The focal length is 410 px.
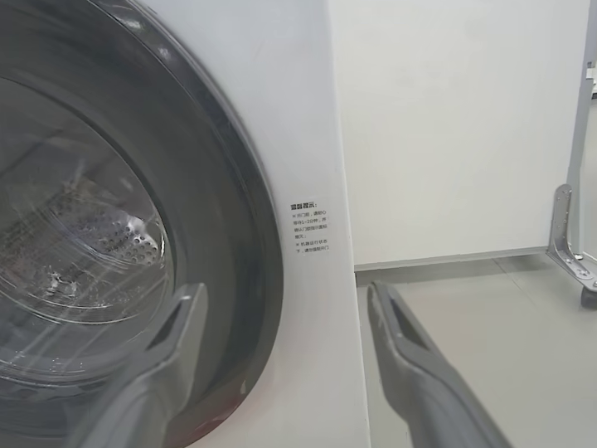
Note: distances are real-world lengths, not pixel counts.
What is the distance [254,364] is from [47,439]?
246 millimetres

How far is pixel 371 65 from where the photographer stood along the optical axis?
910 mm

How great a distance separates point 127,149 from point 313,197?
0.16 meters

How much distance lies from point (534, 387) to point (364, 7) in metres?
0.80

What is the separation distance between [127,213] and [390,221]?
74.6 centimetres

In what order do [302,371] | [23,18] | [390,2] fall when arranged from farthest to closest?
[390,2] → [302,371] → [23,18]

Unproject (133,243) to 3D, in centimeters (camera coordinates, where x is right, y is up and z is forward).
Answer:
(-16.5, -2.0, 40.9)

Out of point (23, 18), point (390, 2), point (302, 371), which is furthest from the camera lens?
point (390, 2)

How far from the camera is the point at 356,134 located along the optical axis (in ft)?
3.15

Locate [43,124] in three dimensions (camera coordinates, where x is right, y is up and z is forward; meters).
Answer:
(-0.214, 0.082, 0.355)

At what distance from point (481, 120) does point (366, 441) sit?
74.4 centimetres

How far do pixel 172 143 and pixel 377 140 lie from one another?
0.70 meters

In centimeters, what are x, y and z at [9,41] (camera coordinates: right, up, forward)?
(-20.6, 12.9, 30.6)

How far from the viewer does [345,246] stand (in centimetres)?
37.8

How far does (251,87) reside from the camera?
13.09 inches

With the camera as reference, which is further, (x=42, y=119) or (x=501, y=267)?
(x=501, y=267)

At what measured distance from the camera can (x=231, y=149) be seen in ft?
1.06

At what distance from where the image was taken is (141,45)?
0.30 meters

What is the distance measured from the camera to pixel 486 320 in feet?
3.02

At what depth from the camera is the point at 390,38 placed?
889 millimetres

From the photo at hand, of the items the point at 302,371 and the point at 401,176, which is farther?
the point at 401,176

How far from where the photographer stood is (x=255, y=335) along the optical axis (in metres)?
0.38

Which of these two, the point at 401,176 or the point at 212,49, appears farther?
the point at 401,176
